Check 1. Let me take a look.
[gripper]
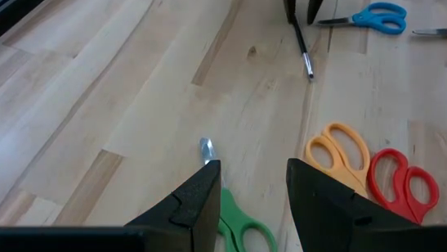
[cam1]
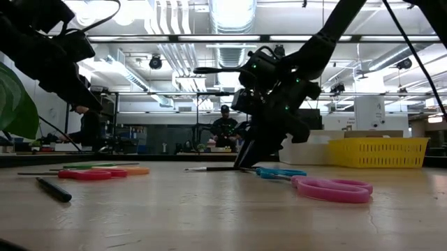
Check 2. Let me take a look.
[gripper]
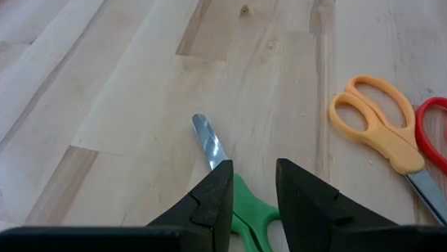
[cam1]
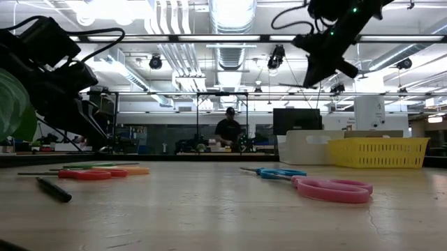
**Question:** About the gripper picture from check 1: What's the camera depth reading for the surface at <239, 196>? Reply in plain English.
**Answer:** About 218 millimetres from the camera.

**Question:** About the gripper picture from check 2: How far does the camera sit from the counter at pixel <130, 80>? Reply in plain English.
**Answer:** Approximately 213 millimetres.

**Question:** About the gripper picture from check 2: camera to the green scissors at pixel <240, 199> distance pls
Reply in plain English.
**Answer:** I'd estimate 152 millimetres.

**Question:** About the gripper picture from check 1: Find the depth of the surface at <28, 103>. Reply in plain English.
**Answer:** Somewhere near 262 millimetres.

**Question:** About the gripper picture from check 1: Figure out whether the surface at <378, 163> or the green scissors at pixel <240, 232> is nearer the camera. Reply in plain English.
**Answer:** The green scissors at pixel <240, 232> is closest.

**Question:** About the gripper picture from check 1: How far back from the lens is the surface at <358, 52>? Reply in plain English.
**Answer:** The depth is 308 millimetres.

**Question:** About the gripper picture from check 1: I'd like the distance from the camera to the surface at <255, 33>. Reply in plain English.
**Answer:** Somewhere near 322 millimetres.

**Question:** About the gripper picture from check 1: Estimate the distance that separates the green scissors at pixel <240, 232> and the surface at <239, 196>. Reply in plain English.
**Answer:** ~29 millimetres

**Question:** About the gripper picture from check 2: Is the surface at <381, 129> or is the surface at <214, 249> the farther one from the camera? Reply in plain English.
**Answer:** The surface at <381, 129>, I'd say.

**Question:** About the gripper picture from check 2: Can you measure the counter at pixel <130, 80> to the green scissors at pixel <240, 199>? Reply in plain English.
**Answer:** Close to 130 millimetres.

